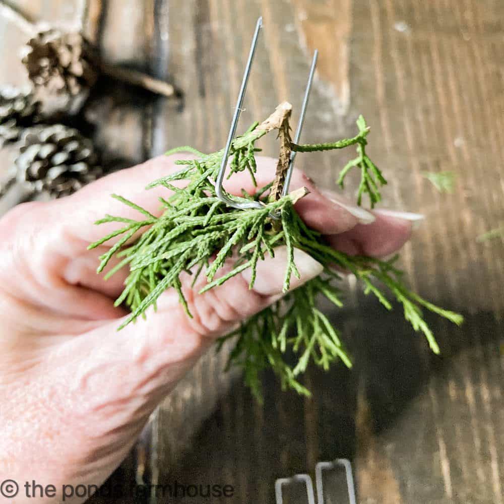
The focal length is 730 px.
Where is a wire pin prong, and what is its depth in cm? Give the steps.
Location: (233, 130)
Opposite edges: (227, 204), (260, 17)
Span in pixels = √((260 − 227)² + (204 − 17)²) = 190 px
Real span ≈ 4.3 cm
Depth = focal length × real span ÷ span in pixels = 730 × 4.3 ÷ 190 = 16.5 cm
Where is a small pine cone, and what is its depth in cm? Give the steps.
Location: (56, 160)
Opposite edges: (19, 153), (102, 170)
Span in pixels = √((102 − 19)² + (170 − 153)²) = 85 px
Real span ≈ 3.1 cm
Depth = focal length × real span ÷ span in pixels = 730 × 3.1 ÷ 85 = 26.6 cm
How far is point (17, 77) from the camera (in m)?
0.296
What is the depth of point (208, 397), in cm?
25.5
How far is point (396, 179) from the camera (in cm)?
28.4
